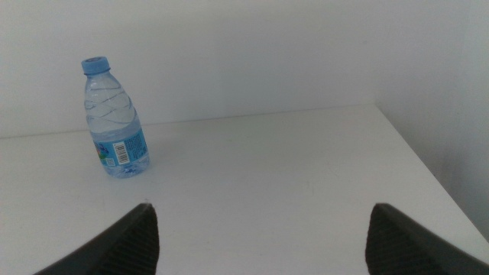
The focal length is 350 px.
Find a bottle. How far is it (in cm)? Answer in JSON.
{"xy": [112, 119], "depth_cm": 45.9}
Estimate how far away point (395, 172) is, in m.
0.450
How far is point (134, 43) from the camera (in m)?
0.597
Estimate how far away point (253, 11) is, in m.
0.569
